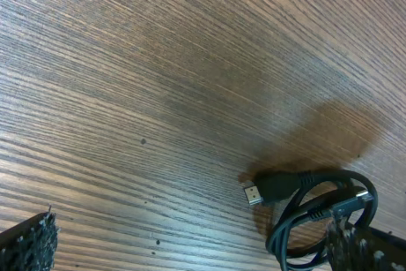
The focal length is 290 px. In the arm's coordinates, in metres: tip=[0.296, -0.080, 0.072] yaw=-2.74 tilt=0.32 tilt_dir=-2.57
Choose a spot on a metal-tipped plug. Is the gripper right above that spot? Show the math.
Metal-tipped plug: at (253, 193)
Spot straight below the gripper: (149, 131)
Offset right in the picture ≈ 0.073 m
Offset up in the picture ≈ -0.058 m
Picture right, in the arm's axes = (cos(yaw), sin(yaw)) = (cos(-2.74), sin(-2.74)) = (-0.920, -0.391)
Picture up, in the arm's axes = (-sin(yaw), cos(yaw)) = (0.391, -0.920)
Move = offset right * picture right + offset up * picture up = 0.073 * (-0.920, -0.391) + (-0.058) * (0.391, -0.920) = (-0.090, 0.025) m
Goal = tip + move = (0.296, -0.080) + (-0.090, 0.025) = (0.206, -0.055) m
Length of the move = sqrt((-0.090)^2 + 0.025^2) = 0.093 m
Lined up (within 0.02 m)? 0.093 >= 0.02, so no
